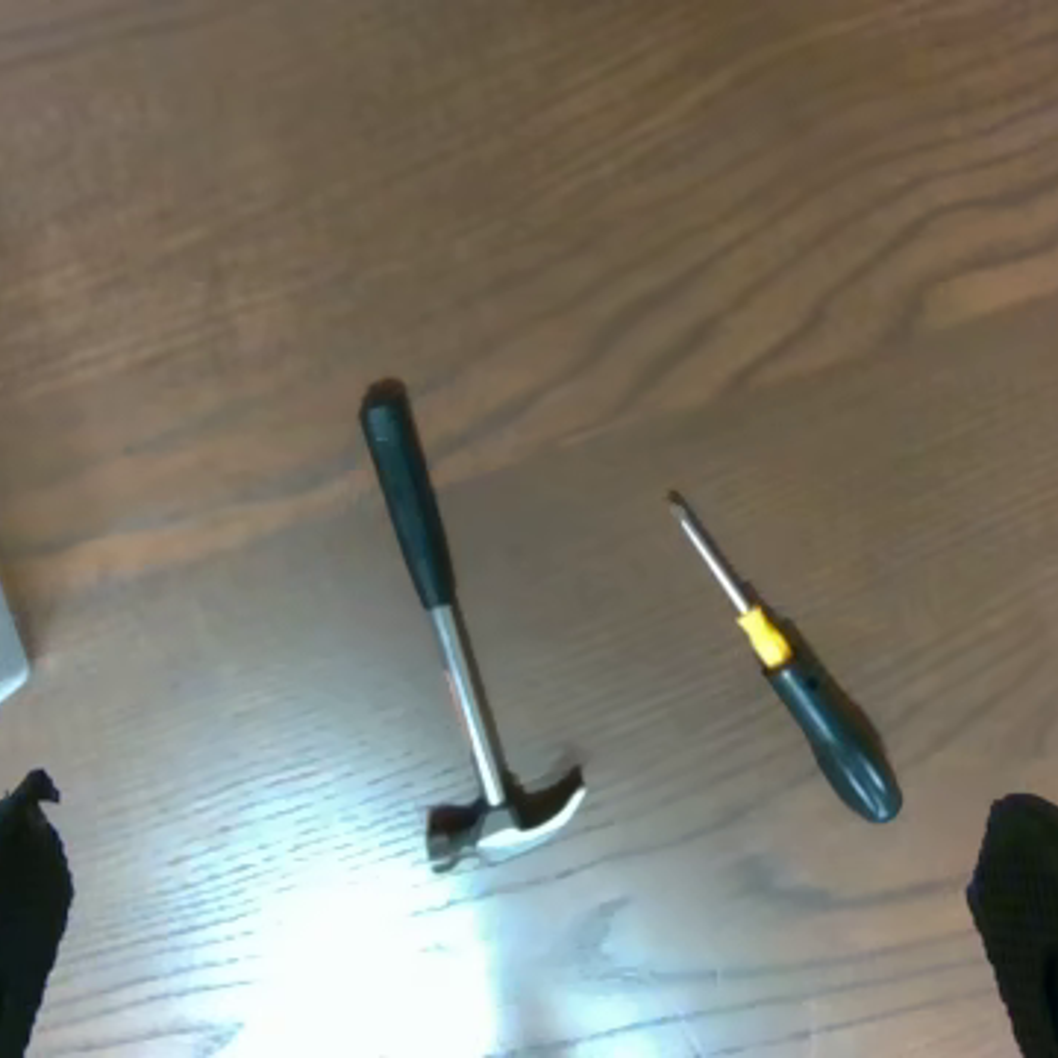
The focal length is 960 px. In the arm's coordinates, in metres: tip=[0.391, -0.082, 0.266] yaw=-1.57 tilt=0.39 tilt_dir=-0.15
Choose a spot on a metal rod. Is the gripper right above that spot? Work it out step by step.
Metal rod: at (451, 633)
Where the gripper would land: (471, 587)
Gap right in the picture ~ -0.008 m
Gap up in the picture ~ -0.018 m
Picture right, in the arm's axes = (cos(yaw), sin(yaw)) = (cos(-1.57), sin(-1.57)) = (0.001, -1.000)
Picture up, in the arm's axes = (-sin(yaw), cos(yaw)) = (1.000, 0.001)
Move = gap right * picture right + gap up * picture up = -0.008 * (0.001, -1.000) + (-0.018) * (1.000, 0.001) = (-0.018, 0.008) m
Target = tip + move = (0.391, -0.082) + (-0.018, 0.008) = (0.373, -0.074) m
Distance to move = sqrt((-0.018)**2 + 0.008**2) = 0.01970 m
Lined up (within 0.02 m)? 0.01970 < 0.02, so yes
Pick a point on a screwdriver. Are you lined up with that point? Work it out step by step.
Screwdriver: at (850, 759)
Where the gripper would land: (471, 587)
Gap right in the picture ~ 0.147 m
Gap up in the picture ~ -0.066 m
Picture right, in the arm's axes = (cos(yaw), sin(yaw)) = (cos(-1.57), sin(-1.57)) = (0.001, -1.000)
Picture up, in the arm's axes = (-sin(yaw), cos(yaw)) = (1.000, 0.001)
Move = gap right * picture right + gap up * picture up = 0.147 * (0.001, -1.000) + (-0.066) * (1.000, 0.001) = (-0.066, -0.147) m
Target = tip + move = (0.391, -0.082) + (-0.066, -0.147) = (0.325, -0.229) m
Distance to move = sqrt((-0.066)**2 + (-0.147)**2) = 0.161 m
Lined up (within 0.02 m)? 0.161 >= 0.02, so no
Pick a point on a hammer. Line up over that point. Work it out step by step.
Hammer: at (492, 827)
Where the gripper would land: (471, 587)
Gap right in the picture ~ 0.008 m
Gap up in the picture ~ -0.094 m
Picture right, in the arm's axes = (cos(yaw), sin(yaw)) = (cos(-1.57), sin(-1.57)) = (0.001, -1.000)
Picture up, in the arm's axes = (-sin(yaw), cos(yaw)) = (1.000, 0.001)
Move = gap right * picture right + gap up * picture up = 0.008 * (0.001, -1.000) + (-0.094) * (1.000, 0.001) = (-0.094, -0.008) m
Target = tip + move = (0.391, -0.082) + (-0.094, -0.008) = (0.297, -0.090) m
Distance to move = sqrt((-0.094)**2 + (-0.008)**2) = 0.094 m
Lined up to begin with (within 0.02 m)? 0.094 >= 0.02, so no
